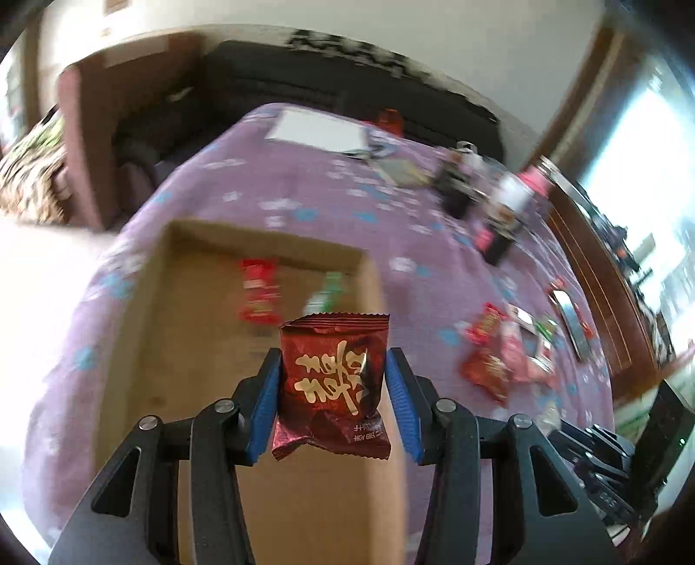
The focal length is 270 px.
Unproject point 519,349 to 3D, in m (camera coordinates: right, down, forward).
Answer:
(0.242, 0.083, 0.284)

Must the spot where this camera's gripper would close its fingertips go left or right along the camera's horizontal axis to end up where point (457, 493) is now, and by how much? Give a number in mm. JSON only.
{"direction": "right", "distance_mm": 28}

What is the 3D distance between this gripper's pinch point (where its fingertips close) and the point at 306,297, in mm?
130

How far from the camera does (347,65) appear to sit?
41.95 inches

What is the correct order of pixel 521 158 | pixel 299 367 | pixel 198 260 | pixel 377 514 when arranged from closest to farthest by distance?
pixel 299 367 → pixel 377 514 → pixel 198 260 → pixel 521 158

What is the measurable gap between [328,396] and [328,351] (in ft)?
0.060

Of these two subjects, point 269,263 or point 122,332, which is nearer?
point 122,332

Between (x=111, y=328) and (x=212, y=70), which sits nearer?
(x=111, y=328)

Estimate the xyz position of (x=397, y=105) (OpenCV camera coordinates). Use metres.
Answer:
(0.336, -0.970, 1.182)

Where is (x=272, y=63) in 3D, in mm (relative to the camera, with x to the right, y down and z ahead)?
(-329, -1168, 1025)

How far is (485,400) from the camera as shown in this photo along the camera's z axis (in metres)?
0.245

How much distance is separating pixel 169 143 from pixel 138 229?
1.023m

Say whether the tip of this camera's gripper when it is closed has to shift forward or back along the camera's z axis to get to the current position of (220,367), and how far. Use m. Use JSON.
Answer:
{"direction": "forward", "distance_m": 0.060}

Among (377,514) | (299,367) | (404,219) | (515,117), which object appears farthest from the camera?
(515,117)

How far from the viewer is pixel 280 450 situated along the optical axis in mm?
97

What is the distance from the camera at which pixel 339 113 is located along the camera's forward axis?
120.5 cm

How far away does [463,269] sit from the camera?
35.7cm

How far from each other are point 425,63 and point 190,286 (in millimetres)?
1718

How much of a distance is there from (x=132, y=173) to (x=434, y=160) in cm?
125.4

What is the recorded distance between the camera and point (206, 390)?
177mm

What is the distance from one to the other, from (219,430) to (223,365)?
143 millimetres

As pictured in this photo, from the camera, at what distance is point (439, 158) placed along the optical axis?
59.7 centimetres

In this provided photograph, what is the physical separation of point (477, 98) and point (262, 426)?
1936 mm

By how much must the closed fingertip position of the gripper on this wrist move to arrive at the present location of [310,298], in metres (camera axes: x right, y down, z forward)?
(-0.023, -0.022, 0.125)

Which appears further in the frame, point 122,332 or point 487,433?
point 122,332

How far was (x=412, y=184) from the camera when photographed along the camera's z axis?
1.525ft

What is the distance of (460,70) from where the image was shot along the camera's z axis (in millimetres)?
1113
